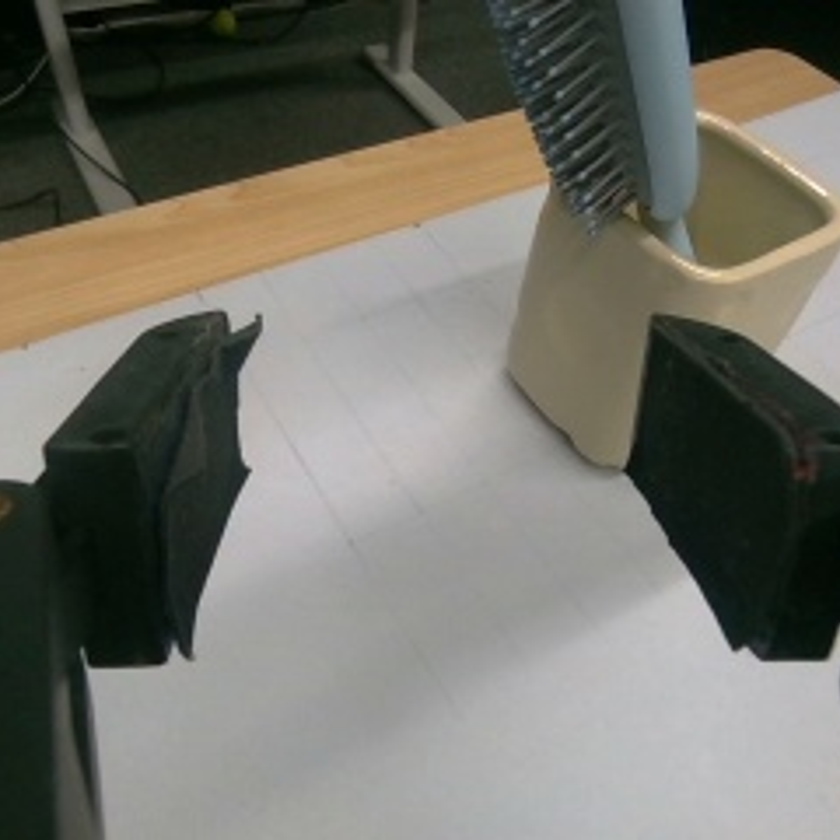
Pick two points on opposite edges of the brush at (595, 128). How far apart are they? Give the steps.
True size ≈ 4.0 cm
Edge pixels: (537, 133), (694, 120)
Size in the image = √((694 − 537)² + (133 − 120)²) = 158 px
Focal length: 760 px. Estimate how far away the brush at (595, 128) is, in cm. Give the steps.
Distance from the camera = focal length × true size / size in the image = 760 × 4.0 / 158 = 19.2 cm
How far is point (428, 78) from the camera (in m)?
1.854
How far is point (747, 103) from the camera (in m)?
0.542
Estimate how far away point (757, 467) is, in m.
0.085
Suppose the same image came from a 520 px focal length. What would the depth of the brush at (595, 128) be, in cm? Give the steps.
Distance from the camera = focal length × true size / size in the image = 520 × 4.0 / 158 = 13.2 cm
